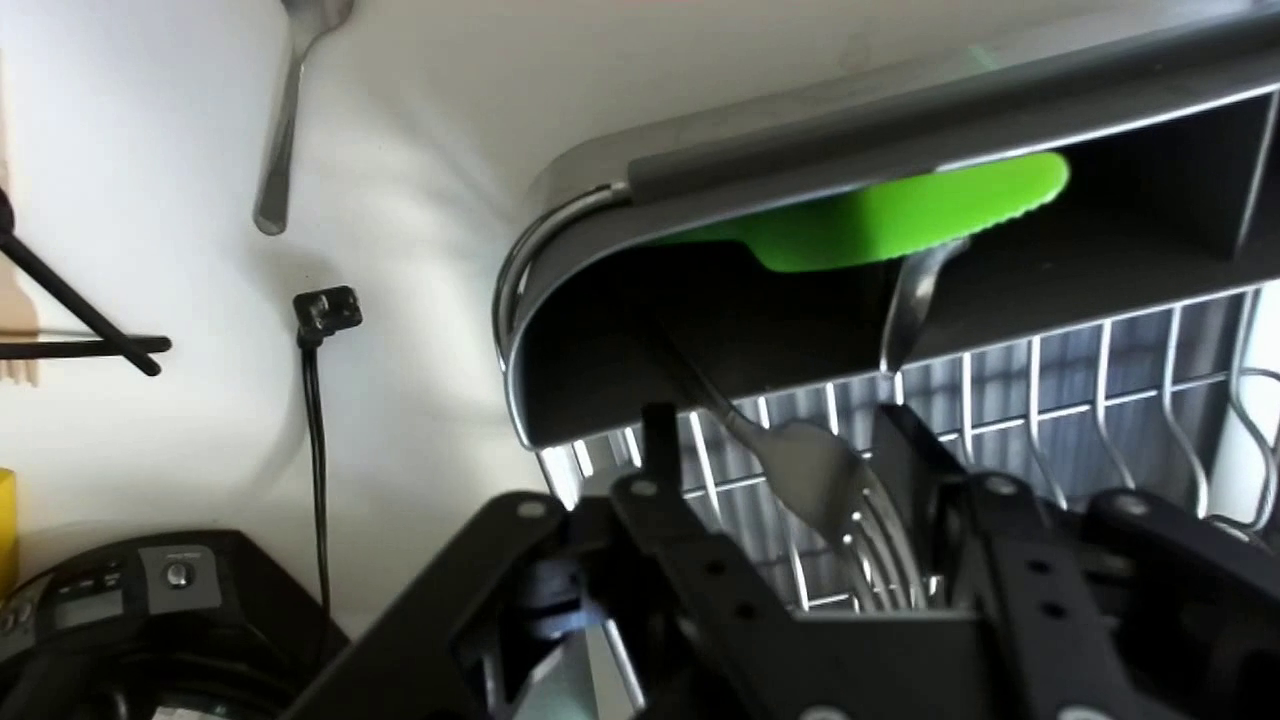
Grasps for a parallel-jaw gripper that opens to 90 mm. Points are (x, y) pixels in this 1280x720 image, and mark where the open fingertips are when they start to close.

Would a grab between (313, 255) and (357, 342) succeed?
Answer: Yes

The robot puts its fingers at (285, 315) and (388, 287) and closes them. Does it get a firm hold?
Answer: Yes

